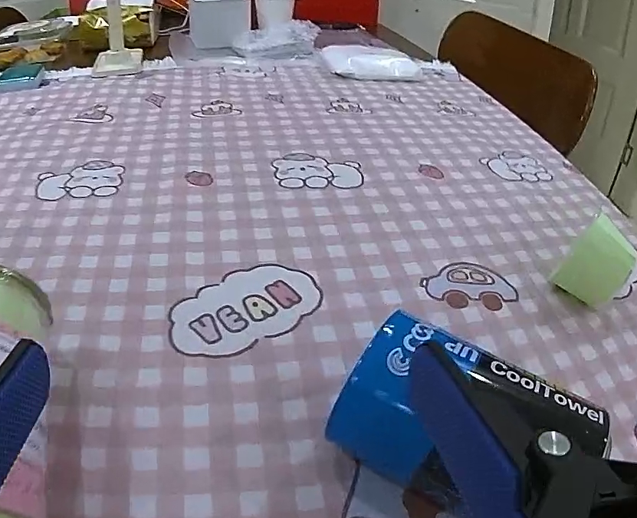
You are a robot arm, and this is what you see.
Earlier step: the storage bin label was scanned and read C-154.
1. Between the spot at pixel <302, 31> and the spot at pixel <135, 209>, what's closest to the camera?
spot at pixel <135, 209>
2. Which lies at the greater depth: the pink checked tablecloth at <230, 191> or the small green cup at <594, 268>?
pink checked tablecloth
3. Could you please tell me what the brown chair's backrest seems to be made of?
It looks like wood.
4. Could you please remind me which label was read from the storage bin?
C-154.
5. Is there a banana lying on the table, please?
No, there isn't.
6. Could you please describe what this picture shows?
A gripper reaches over a table with a pink and white checked cover, near a blue and black cylinder and a pale green cup-like object, with various items and a brown chair farther back.
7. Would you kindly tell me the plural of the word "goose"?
The plural of "goose" is "geese".
